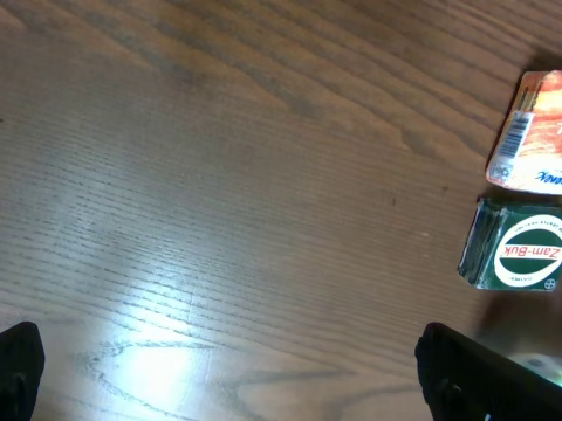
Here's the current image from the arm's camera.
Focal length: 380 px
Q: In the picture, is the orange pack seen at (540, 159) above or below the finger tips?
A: above
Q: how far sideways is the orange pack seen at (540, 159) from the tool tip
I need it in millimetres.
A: 201 mm to the right
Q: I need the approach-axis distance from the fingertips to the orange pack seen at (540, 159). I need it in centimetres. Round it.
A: 16 cm
